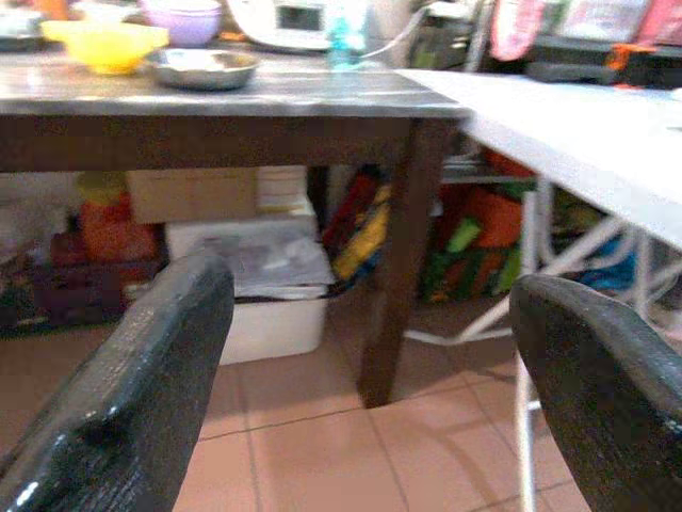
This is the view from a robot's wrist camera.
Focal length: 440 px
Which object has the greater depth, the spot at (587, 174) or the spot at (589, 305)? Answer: spot at (587, 174)
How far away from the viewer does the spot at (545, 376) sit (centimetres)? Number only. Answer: 8.8
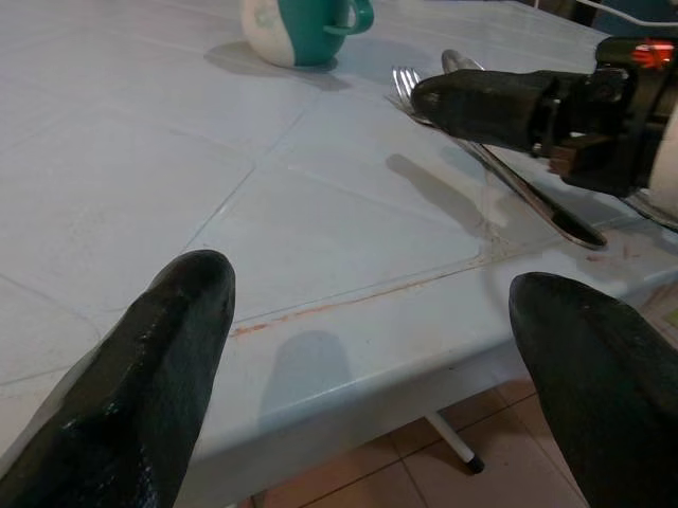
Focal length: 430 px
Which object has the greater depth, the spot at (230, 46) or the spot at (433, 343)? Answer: spot at (230, 46)
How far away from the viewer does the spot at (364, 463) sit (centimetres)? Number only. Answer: 85.2
